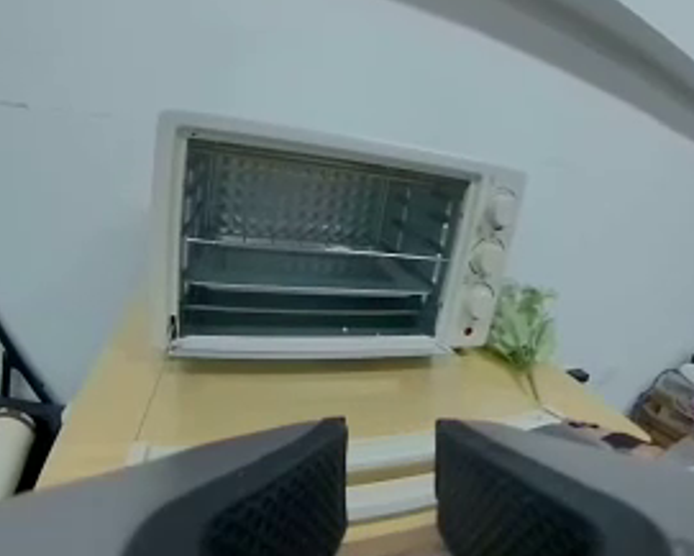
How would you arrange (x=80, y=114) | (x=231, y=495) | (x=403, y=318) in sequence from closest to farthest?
(x=231, y=495) → (x=403, y=318) → (x=80, y=114)

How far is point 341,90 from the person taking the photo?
2.431 feet

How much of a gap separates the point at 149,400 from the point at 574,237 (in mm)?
1139

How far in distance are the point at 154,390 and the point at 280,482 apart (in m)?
0.359

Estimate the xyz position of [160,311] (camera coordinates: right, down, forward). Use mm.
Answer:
(-197, 38, 399)

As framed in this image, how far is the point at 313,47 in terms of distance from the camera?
69.7 centimetres

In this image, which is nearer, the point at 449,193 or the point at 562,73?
the point at 449,193

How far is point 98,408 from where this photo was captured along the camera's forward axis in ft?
1.122

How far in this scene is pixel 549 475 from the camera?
0.070 m

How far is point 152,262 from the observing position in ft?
1.258

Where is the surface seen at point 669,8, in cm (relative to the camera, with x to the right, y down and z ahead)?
(87.5, -72.6, 68.5)

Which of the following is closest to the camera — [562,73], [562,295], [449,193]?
[449,193]

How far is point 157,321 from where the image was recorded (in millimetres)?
402

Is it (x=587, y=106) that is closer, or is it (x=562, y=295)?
(x=587, y=106)

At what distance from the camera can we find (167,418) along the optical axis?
35.1 centimetres

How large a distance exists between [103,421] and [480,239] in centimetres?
45.3

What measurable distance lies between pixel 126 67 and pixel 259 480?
801 millimetres

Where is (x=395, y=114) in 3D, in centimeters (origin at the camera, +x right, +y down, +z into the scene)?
(10.1, -35.6, 78.5)

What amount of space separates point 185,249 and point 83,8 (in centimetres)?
58.4

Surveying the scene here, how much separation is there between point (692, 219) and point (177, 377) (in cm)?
182.0

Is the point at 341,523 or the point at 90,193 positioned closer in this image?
the point at 341,523

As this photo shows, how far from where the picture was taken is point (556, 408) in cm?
43.7

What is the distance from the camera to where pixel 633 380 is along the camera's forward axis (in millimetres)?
1426
